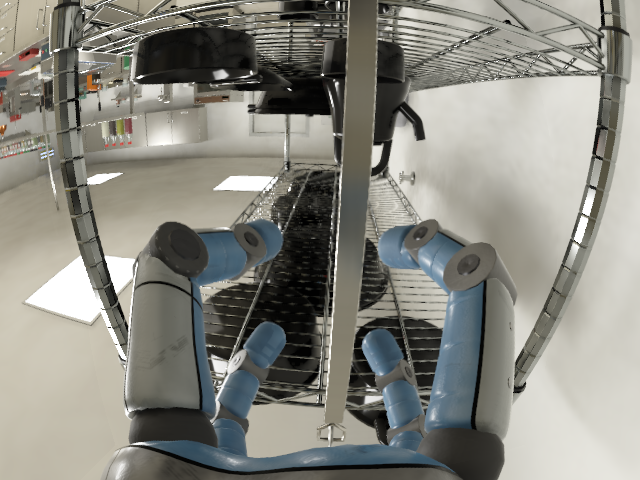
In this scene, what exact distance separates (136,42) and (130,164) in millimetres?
5644

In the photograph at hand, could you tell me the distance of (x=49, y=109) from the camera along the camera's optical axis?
4.086 metres

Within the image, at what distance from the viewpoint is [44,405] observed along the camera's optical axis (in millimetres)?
656

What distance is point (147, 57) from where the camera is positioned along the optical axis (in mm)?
189

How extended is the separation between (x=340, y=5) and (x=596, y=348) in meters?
0.465

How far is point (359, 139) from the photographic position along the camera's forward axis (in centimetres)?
14.9

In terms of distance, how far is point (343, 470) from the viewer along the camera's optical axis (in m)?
0.026

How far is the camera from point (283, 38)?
10.02 inches

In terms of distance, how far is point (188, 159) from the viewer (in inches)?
189.05

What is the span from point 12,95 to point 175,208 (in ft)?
10.520

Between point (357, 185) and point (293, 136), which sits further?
point (293, 136)

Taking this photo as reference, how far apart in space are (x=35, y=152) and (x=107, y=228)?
16.315 feet

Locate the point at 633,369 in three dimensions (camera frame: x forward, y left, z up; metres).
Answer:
(0.186, -0.356, -0.147)

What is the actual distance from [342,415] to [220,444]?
0.516ft

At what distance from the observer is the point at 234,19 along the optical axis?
3.378 m

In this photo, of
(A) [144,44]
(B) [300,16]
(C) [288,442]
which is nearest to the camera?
(A) [144,44]

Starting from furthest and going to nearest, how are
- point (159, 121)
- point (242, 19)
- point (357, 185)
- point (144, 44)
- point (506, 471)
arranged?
point (159, 121), point (242, 19), point (506, 471), point (144, 44), point (357, 185)

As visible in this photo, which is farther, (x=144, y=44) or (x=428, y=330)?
(x=428, y=330)

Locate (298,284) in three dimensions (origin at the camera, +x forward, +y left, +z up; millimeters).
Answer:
(569, 41, -84)

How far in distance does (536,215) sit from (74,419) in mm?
1393

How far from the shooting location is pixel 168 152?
4.862 metres

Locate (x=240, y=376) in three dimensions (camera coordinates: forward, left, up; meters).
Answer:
(0.114, 0.033, -0.057)

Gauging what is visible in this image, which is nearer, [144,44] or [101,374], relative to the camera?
[144,44]
